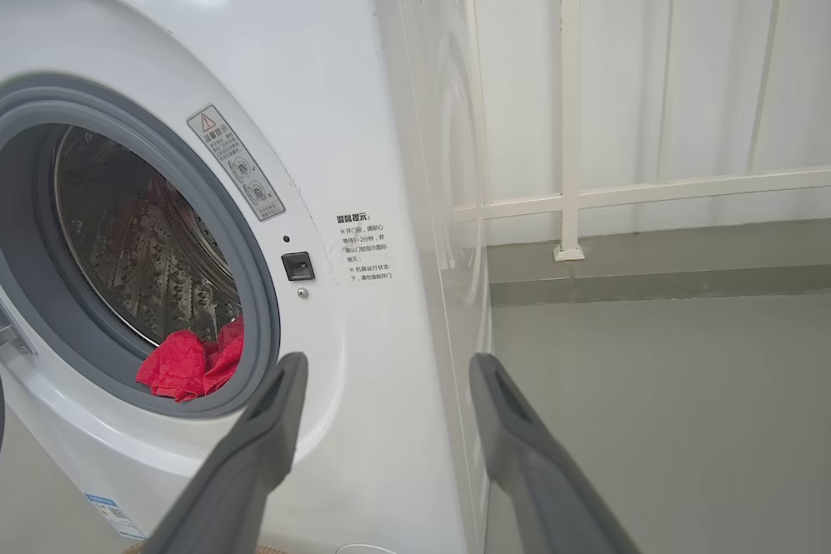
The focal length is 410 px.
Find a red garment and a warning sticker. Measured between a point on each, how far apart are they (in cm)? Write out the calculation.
Red garment: at (188, 366), depth ≈ 45.7 cm
Warning sticker: at (207, 122), depth ≈ 26.5 cm
Gap in the image plane ≈ 21.8 cm
Depth gap = 45.7 - 26.5 = 19.2 cm
Straight-line distance = √(gap in the image plane² + depth gap²) = √(21.8² + 19.2²) = 29.0 cm
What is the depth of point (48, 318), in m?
0.43
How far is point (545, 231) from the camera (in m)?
1.02
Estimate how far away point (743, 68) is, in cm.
75.0
